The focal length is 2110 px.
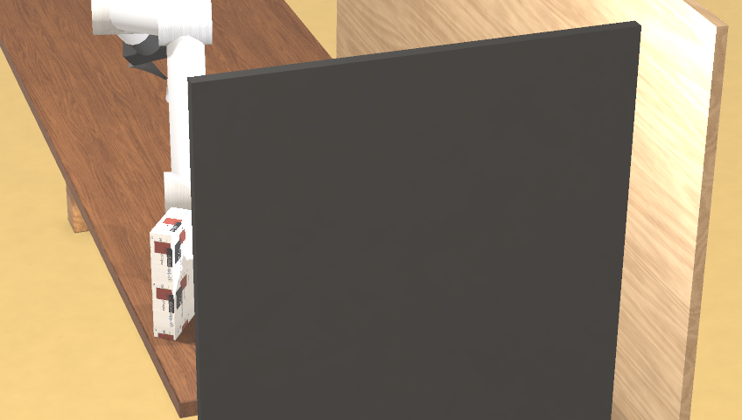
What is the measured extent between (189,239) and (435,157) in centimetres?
56.0

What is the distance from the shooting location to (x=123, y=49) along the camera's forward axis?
3751 millimetres

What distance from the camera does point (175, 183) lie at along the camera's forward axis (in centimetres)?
341.8

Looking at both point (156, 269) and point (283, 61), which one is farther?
point (283, 61)

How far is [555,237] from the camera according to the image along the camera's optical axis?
3.041 m

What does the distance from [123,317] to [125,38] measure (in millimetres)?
1451

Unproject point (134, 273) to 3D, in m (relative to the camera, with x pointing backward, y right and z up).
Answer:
(-3.507, -0.394, -0.106)

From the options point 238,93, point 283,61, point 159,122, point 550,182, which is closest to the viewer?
point 238,93

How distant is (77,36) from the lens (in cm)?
439.9

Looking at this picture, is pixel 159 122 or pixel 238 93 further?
pixel 159 122

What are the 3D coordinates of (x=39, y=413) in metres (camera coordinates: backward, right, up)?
(-4.619, -0.727, -0.446)

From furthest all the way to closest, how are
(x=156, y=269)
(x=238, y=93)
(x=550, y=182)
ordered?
(x=156, y=269) → (x=550, y=182) → (x=238, y=93)

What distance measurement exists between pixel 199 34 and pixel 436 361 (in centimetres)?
71.4

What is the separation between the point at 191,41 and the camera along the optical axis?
3412 millimetres

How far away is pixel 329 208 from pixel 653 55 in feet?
2.476

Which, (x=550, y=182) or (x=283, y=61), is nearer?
(x=550, y=182)

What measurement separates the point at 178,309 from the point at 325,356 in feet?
1.290

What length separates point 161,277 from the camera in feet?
10.733

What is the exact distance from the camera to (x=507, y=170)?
116.61 inches

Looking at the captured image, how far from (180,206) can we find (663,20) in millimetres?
831

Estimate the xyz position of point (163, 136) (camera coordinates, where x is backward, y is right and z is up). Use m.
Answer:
(-3.974, -0.392, 0.138)

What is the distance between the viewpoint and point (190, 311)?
3366mm

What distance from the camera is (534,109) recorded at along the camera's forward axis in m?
2.932
